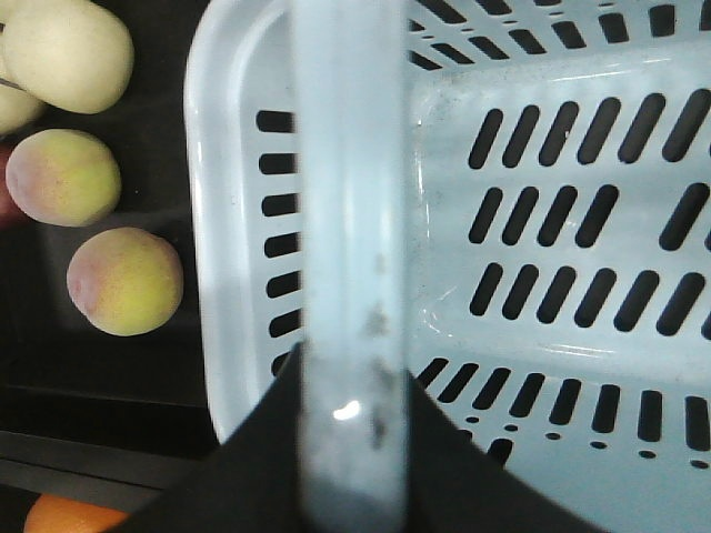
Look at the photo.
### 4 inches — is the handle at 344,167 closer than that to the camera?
Yes

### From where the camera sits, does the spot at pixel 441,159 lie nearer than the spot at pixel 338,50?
No

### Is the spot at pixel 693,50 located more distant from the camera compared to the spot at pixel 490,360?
No

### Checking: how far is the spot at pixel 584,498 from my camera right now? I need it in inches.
Approximately 7.7 inches

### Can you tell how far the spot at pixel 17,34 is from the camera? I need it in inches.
Approximately 14.2 inches

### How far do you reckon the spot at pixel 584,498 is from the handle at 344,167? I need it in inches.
Approximately 7.2 inches

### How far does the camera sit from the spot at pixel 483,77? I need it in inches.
Approximately 11.1 inches

